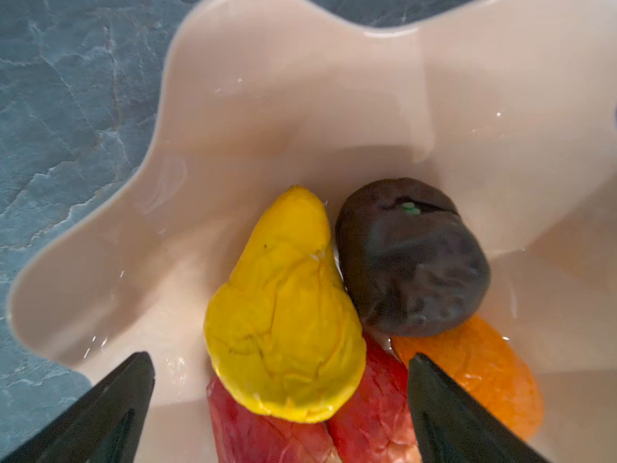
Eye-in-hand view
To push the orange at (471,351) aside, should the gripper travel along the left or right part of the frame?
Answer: right
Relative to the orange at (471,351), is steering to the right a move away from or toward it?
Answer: toward
